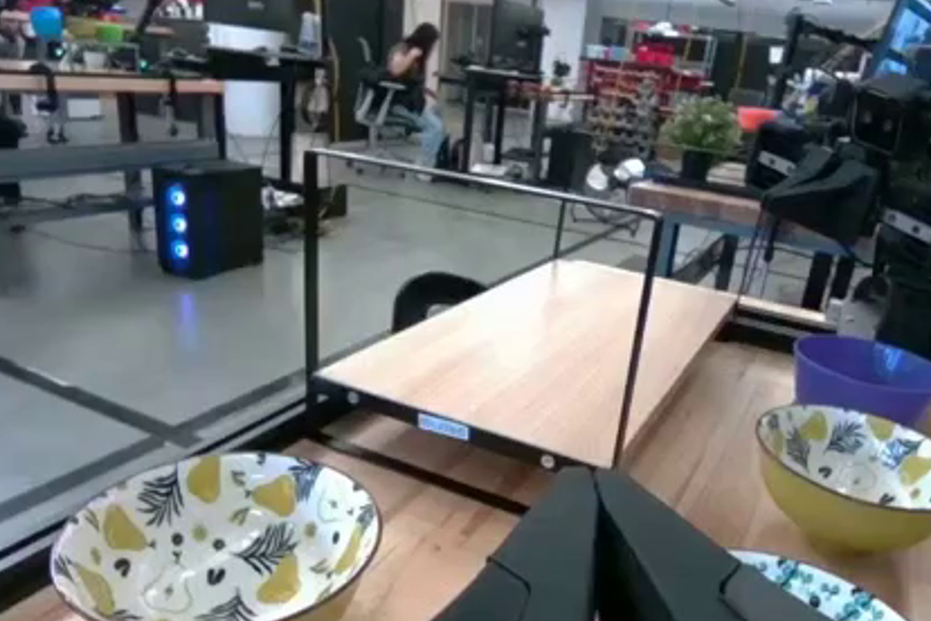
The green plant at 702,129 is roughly 0.182m across.
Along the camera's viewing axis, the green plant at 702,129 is 1.896m out.
